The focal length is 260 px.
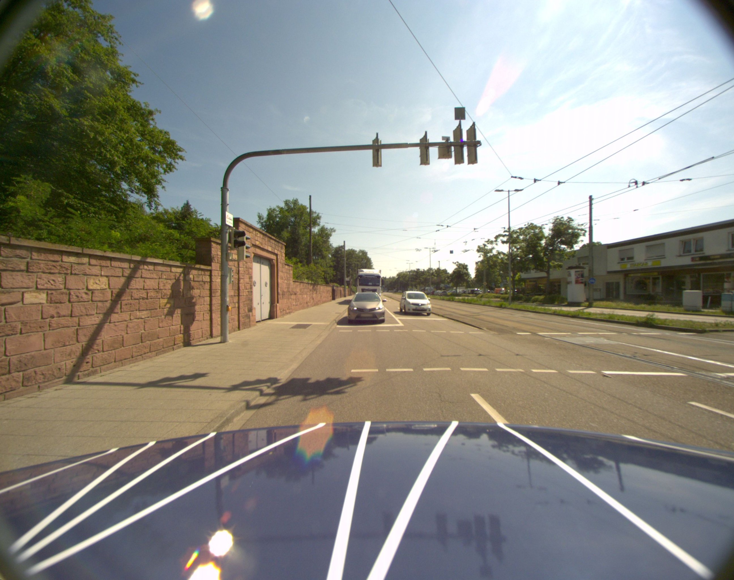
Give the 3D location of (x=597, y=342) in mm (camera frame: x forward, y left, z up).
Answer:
(8187, -7264, -1575)

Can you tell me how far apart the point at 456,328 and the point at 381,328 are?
332 cm

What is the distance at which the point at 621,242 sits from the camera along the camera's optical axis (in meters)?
29.3

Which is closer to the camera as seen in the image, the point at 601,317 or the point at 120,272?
the point at 120,272

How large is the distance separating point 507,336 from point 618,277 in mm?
34283

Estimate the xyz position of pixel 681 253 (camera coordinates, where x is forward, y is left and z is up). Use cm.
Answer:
(2389, -2903, 361)

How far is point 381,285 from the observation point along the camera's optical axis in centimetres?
2628

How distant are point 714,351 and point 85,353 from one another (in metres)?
14.2

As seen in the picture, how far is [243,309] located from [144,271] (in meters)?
4.10

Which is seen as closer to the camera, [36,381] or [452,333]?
[36,381]

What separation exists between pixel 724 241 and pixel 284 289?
34.2 meters

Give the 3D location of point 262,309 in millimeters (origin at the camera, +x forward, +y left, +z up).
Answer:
(11565, 4756, -760)

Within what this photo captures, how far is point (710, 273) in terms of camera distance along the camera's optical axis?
23.3 m

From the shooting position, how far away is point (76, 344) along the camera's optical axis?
13.5 feet

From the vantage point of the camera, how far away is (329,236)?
54.1 meters

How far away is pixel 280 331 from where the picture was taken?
9.82 meters

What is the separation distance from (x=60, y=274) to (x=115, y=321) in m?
1.17

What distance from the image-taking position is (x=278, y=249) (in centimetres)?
1288

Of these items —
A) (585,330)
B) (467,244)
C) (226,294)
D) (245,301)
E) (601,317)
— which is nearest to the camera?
(226,294)

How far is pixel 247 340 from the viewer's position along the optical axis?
8.14 m

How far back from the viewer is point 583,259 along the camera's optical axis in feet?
114

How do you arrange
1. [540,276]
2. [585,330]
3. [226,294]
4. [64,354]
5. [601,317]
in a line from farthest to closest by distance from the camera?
[540,276], [601,317], [585,330], [226,294], [64,354]

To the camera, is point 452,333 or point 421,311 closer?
point 452,333
